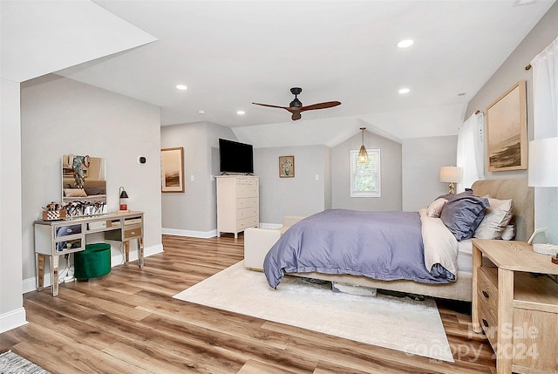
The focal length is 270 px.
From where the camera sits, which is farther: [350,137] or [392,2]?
[350,137]

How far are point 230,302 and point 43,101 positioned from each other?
10.3 ft

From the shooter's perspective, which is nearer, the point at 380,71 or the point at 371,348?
the point at 371,348

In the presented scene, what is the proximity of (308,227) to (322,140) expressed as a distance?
12.2 feet

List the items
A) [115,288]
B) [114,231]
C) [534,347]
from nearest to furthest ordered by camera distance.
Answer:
[534,347]
[115,288]
[114,231]

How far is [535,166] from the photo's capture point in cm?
160

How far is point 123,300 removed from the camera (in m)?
2.75

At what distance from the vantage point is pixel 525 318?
149 cm

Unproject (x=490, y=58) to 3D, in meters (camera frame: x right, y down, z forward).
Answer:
(2.34, -1.42, 2.99)

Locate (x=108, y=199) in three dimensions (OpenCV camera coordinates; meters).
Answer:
(-2.43, 0.17, 3.84)

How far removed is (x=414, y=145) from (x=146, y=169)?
512 cm

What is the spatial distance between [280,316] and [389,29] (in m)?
2.69

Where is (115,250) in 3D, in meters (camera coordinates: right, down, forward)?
(-2.43, 0.95, 4.01)

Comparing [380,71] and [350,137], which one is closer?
[380,71]

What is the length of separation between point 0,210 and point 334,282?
3.04m

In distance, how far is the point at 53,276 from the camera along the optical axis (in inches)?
113

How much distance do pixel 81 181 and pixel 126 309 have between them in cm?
190

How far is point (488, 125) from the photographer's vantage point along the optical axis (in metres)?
3.46

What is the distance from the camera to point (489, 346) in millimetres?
1910

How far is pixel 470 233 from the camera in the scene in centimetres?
245

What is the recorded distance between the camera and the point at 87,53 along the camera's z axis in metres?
2.34

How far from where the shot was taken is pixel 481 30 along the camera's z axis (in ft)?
7.83

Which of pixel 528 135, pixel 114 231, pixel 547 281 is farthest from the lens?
pixel 114 231
